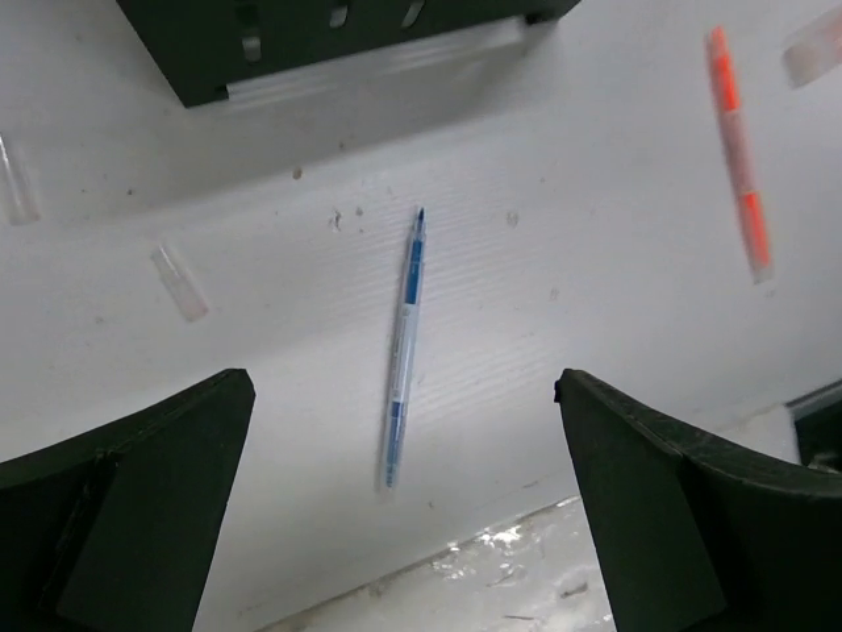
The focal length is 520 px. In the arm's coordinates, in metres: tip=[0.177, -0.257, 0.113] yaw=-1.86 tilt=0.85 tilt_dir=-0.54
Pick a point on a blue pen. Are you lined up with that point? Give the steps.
Blue pen: at (408, 319)
Spot straight below the gripper: (356, 341)
Offset right in the picture ~ 0.025 m
Offset up in the picture ~ 0.010 m
Picture right, in the arm's axes = (cos(yaw), sin(yaw)) = (cos(-1.86), sin(-1.86)) = (-0.285, -0.958)
Picture up, in the arm's axes = (-sin(yaw), cos(yaw)) = (0.958, -0.285)
Move = offset right * picture right + offset up * picture up = 0.025 * (-0.285, -0.958) + 0.010 * (0.958, -0.285) = (0.002, -0.027) m
New position = tip + move = (0.177, -0.257) + (0.002, -0.027) = (0.179, -0.284) m
Distance to move = sqrt(0.002**2 + (-0.027)**2) = 0.027 m
Lined up (within 0.02 m)? 0.027 >= 0.02, so no
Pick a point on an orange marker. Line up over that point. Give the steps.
Orange marker: at (726, 91)
Spot straight below the gripper: (356, 341)
Offset right in the picture ~ 0.211 m
Offset up in the picture ~ 0.134 m
Picture right, in the arm's axes = (cos(yaw), sin(yaw)) = (cos(-1.86), sin(-1.86)) = (-0.285, -0.958)
Picture up, in the arm's axes = (-sin(yaw), cos(yaw)) = (0.958, -0.285)
Move = offset right * picture right + offset up * picture up = 0.211 * (-0.285, -0.958) + 0.134 * (0.958, -0.285) = (0.068, -0.240) m
New position = tip + move = (0.177, -0.257) + (0.068, -0.240) = (0.245, -0.497) m
Distance to move = sqrt(0.068**2 + (-0.240)**2) = 0.249 m
Lined up to begin with (within 0.02 m)? 0.249 >= 0.02, so no
